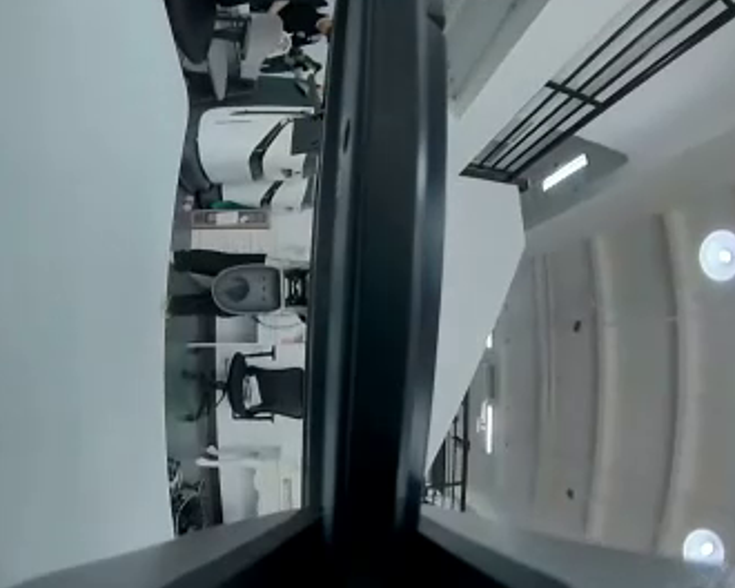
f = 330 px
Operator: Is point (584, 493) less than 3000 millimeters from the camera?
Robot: Nope
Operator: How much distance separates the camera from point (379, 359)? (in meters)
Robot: 0.076 meters
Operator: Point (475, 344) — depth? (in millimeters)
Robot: 3551 millimeters
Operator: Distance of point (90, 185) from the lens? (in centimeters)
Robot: 23.9 centimeters
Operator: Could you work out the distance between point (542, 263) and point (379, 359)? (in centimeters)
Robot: 725.8 centimeters
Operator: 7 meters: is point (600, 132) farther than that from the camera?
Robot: Nope
